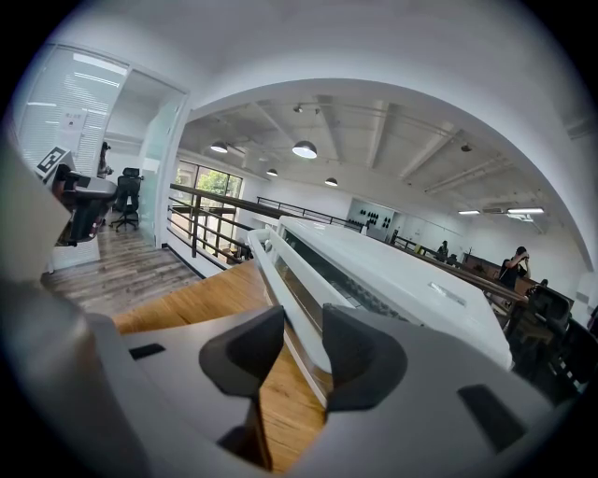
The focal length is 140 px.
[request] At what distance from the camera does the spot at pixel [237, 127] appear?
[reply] Estimated at 383.7 centimetres.
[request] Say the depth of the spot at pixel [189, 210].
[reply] The spot at pixel [189, 210] sits about 445.5 centimetres away.
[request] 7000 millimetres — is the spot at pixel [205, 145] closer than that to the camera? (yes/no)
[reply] Yes.
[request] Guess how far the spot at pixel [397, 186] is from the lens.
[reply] Close to 494.9 centimetres.
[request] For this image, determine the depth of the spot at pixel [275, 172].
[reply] Roughly 599.1 centimetres.
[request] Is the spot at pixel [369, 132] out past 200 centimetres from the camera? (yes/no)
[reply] Yes.
